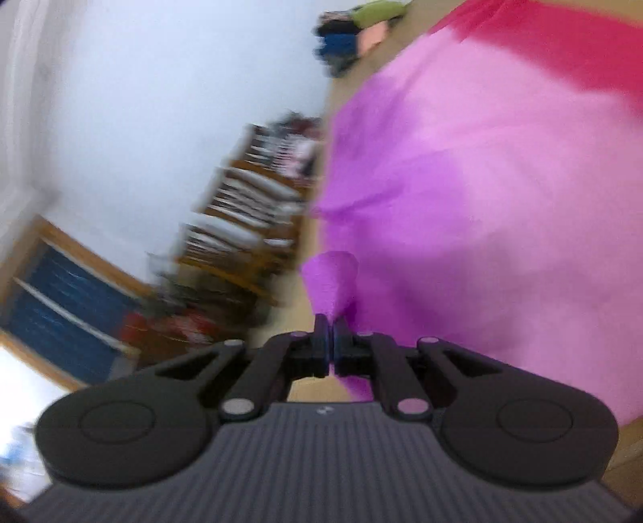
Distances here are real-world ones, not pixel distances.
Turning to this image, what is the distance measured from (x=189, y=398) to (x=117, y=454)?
2.3 cm

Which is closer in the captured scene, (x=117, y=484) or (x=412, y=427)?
(x=117, y=484)

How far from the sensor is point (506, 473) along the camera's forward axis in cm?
3.8

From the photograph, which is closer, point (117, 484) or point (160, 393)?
point (117, 484)

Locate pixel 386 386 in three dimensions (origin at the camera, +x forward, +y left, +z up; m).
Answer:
(0.069, -0.015, -0.028)

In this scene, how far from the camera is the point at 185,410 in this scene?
0.06m

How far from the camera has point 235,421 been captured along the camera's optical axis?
5.7 centimetres

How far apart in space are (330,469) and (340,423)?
13mm

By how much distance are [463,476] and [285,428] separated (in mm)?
37

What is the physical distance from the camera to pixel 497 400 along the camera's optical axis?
5.8 cm

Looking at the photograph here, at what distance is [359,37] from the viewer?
0.91 m

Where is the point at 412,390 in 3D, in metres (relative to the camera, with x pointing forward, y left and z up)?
(0.067, -0.021, -0.028)

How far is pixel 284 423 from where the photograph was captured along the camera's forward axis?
0.06 metres

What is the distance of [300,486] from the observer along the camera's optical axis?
1.60 inches

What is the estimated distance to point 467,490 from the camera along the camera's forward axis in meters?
0.04

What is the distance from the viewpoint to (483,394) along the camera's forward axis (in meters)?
0.06

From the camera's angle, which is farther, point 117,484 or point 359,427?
point 359,427

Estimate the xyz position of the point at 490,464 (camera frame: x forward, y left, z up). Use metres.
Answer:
(0.041, -0.030, -0.035)

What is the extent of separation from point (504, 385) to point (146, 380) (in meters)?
0.09

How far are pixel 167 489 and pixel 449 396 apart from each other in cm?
6.7
